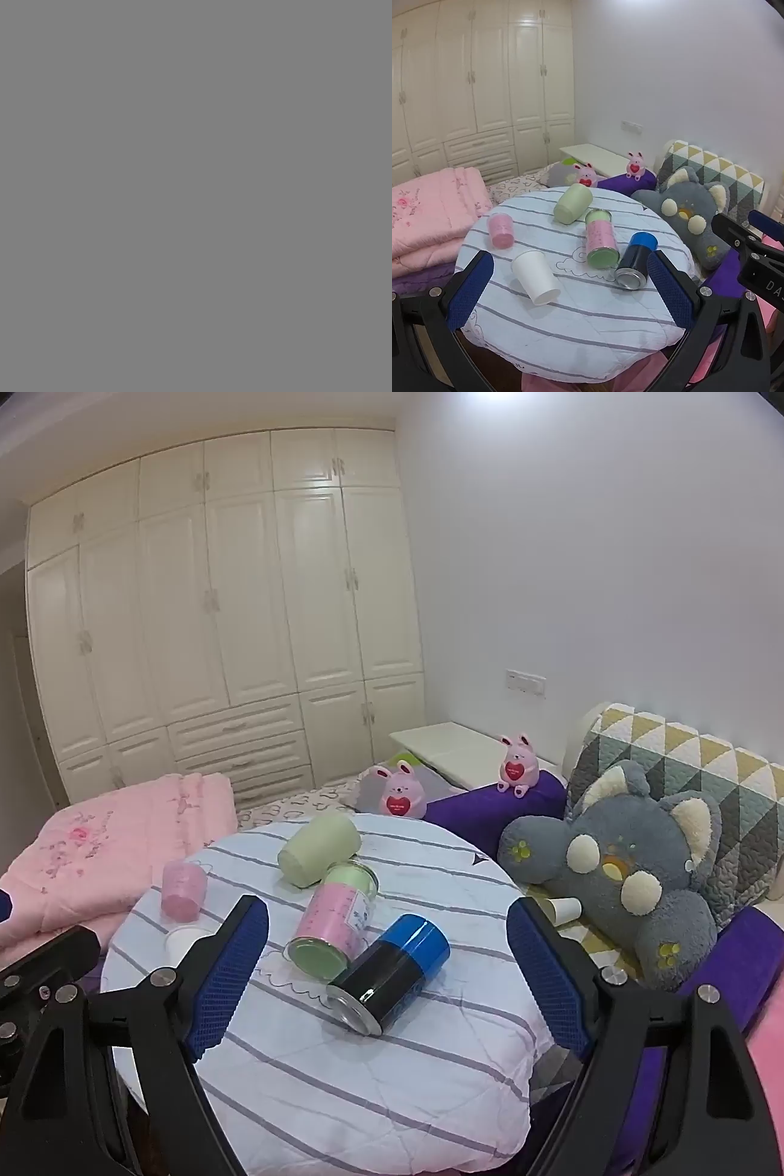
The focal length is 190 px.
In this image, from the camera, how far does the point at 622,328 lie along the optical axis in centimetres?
24.4

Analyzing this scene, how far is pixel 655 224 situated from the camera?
49.5 centimetres

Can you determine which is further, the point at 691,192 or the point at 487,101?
the point at 487,101

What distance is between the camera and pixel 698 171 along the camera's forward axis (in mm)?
910

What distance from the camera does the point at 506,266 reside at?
348 millimetres

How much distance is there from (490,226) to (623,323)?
1.139ft

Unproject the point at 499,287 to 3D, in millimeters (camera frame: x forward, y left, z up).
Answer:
(300, 169, -180)

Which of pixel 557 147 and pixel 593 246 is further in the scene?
pixel 557 147

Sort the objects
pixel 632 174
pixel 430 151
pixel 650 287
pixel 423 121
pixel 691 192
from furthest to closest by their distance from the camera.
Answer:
pixel 430 151, pixel 423 121, pixel 632 174, pixel 691 192, pixel 650 287

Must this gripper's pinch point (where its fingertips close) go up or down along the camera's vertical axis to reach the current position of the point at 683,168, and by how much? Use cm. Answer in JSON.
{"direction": "up", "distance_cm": 18.4}

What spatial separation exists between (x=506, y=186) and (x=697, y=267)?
5.002 ft

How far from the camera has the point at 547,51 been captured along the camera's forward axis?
1578 mm

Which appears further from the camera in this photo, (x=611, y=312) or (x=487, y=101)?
(x=487, y=101)

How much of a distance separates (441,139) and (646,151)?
6.415ft

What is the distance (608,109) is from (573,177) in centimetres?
81.5

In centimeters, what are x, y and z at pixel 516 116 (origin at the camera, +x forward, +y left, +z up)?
(177.6, 75.9, 86.0)

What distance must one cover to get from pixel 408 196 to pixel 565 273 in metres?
1.225

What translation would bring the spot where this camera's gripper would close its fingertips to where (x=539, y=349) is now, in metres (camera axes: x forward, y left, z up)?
(0.077, 0.055, -0.199)

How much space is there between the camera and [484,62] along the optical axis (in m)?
1.284

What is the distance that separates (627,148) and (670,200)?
860 millimetres

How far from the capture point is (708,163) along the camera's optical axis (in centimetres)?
88.7

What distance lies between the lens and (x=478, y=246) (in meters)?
0.386

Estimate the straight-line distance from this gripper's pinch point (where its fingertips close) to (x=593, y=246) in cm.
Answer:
22.7

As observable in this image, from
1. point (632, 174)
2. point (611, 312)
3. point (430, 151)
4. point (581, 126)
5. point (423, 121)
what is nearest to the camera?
point (611, 312)

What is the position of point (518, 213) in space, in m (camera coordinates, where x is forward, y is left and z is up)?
(0.513, 0.201, -0.051)

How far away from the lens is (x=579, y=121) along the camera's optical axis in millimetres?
2134

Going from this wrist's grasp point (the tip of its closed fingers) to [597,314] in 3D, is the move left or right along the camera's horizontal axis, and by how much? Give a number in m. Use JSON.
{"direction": "right", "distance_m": 0.033}
